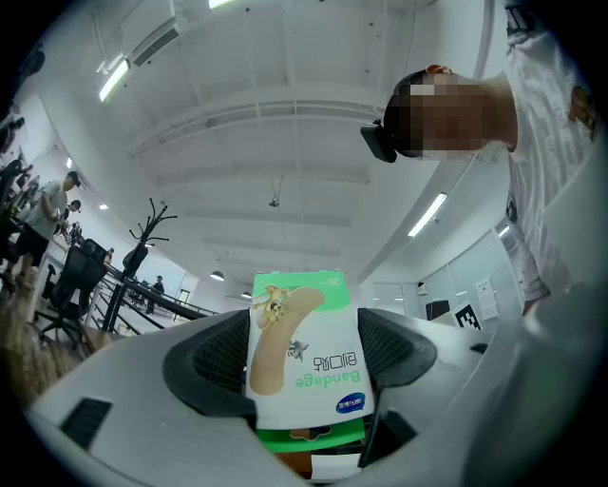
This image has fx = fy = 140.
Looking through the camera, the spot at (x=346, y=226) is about 429 centimeters away.
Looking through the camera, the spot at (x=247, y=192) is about 364 centimeters away.
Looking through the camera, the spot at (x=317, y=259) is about 603 centimeters away.
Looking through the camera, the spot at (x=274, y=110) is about 185 centimeters away.
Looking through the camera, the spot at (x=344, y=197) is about 346 centimeters away.
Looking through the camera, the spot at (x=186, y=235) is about 509 centimeters away.
